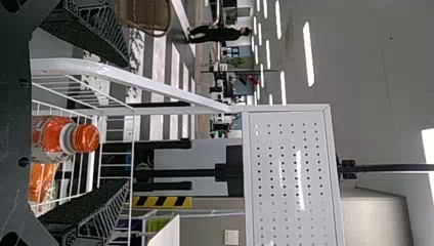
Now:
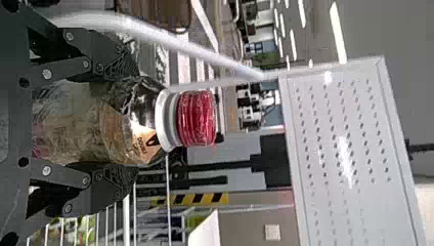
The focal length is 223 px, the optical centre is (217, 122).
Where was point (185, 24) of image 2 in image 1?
[164, 27]
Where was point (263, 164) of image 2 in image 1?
[227, 173]
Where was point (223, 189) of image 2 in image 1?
[187, 193]
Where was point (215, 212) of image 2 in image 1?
[177, 217]
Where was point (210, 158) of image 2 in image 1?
[177, 161]
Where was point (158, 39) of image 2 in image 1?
[132, 83]
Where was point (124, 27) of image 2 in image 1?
[101, 74]
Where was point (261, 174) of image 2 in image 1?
[224, 183]
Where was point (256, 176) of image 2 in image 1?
[219, 184]
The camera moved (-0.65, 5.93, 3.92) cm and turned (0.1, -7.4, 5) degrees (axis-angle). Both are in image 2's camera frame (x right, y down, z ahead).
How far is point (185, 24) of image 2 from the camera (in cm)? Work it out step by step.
Match in image 1: (164, 27)
Lens distortion: small
Without the rotation = (164, 27) rotated by (-0.1, 7.4, -5) degrees = (186, 33)
Shift in y = 33 - 24 = 9 px, too small to triangulate
Depth by eye ≈ 177.8 cm
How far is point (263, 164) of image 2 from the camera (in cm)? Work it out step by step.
Match in image 1: (227, 173)
Lens distortion: small
Without the rotation = (227, 173) rotated by (-0.1, 7.4, -5) degrees = (261, 172)
Shift in y = 172 - 164 = 8 px, too small to triangulate
Depth by eye ≈ 129.9 cm
